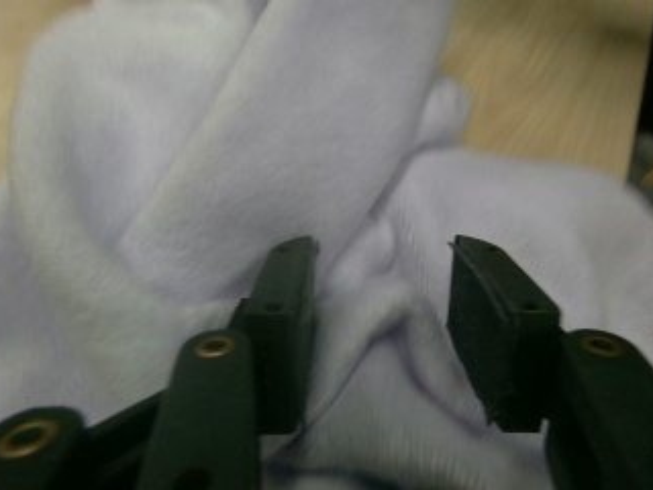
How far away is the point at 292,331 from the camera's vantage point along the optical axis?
7.5 cm

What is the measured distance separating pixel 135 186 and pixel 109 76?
0.182 feet

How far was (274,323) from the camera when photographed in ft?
0.244

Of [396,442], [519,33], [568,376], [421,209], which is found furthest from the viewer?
[519,33]

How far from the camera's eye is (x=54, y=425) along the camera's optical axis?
0.059 m

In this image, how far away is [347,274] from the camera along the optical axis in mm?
127

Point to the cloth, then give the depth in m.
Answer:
[245, 154], 0.121 m

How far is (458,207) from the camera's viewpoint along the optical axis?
0.143 m

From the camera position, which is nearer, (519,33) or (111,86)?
(111,86)

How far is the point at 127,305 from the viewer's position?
0.337 ft

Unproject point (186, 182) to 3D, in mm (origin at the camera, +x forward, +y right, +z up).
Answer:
(116, -36, 16)

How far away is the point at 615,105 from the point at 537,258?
182mm

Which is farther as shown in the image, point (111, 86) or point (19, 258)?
point (111, 86)

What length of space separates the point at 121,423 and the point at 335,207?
8.3 cm

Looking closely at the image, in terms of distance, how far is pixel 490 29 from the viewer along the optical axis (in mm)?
273

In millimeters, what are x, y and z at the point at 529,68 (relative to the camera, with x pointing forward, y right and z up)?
(256, 120, 104)

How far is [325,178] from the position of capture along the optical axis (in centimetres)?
13.1

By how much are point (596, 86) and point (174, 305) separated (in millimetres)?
271
